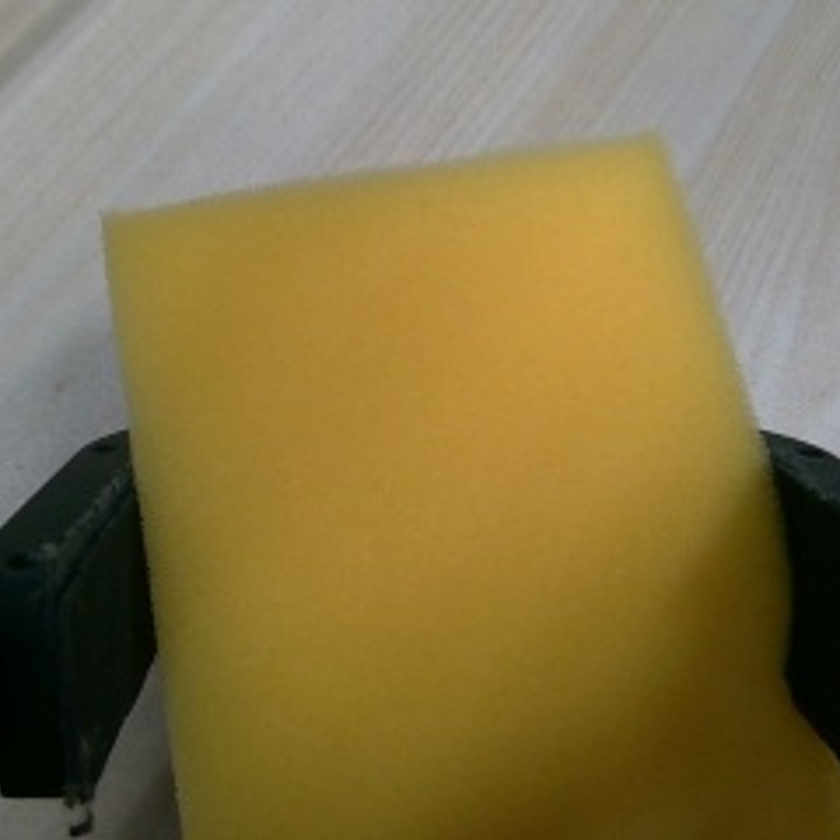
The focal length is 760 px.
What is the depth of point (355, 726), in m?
0.07
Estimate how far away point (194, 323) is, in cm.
8.1
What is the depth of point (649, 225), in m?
0.09
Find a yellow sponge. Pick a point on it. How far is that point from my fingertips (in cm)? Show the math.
Where the fingertips would meet: at (443, 470), depth ≈ 11.4 cm
Yellow sponge: at (456, 498), depth ≈ 7.7 cm
Forward = object depth - fingertip depth = 7.7 - 11.4 = -3.7 cm
Right of the fingertips ≈ -0.2 cm
Down from the fingertips ≈ 0.0 cm
Straight-line distance = sqrt(forward^2 + right^2 + down^2) = sqrt((-3.7)^2 + (-0.2)^2 + 0.0^2) = 3.7 cm
